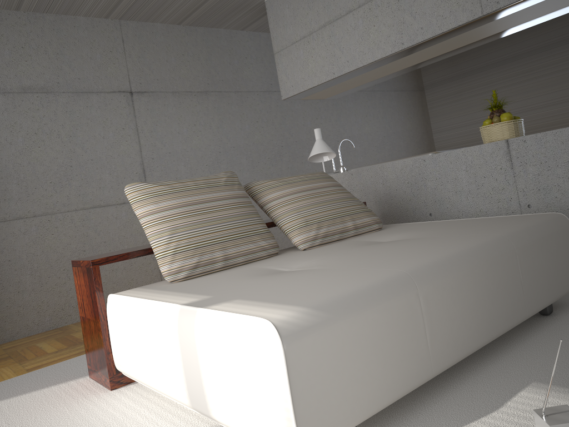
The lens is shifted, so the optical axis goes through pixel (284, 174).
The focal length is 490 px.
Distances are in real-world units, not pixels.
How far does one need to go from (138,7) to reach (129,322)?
3.92 meters

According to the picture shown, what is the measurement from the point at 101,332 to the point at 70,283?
2.43 m

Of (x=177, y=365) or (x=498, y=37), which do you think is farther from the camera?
(x=498, y=37)

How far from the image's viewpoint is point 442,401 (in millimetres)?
1896

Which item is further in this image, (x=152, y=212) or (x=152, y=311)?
(x=152, y=212)

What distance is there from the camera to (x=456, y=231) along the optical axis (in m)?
2.80

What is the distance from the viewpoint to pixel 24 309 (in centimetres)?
457

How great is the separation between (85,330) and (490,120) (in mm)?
3389

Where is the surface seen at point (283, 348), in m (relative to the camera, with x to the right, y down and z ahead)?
(0.00, 0.52, 1.47)

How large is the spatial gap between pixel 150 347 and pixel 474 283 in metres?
1.46

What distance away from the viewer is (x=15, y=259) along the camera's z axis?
4.58 meters

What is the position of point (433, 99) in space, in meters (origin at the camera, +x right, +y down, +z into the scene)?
(2.66, -1.34, 8.81)

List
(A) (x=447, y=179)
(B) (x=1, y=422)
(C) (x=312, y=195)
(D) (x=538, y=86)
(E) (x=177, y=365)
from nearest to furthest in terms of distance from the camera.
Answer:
(E) (x=177, y=365), (B) (x=1, y=422), (C) (x=312, y=195), (A) (x=447, y=179), (D) (x=538, y=86)

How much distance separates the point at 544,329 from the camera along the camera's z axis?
2470 mm

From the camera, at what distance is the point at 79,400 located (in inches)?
103

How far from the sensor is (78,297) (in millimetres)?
2968

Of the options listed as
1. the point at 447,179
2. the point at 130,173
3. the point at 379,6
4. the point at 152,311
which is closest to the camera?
the point at 152,311

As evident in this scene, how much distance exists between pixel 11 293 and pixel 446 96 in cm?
716

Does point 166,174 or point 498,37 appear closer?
point 498,37

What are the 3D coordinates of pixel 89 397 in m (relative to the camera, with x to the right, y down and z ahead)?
(-1.05, 1.19, 2.63)

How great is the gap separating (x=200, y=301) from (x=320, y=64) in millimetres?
3581

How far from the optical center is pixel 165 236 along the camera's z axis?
275 cm

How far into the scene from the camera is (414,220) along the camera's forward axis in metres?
4.40
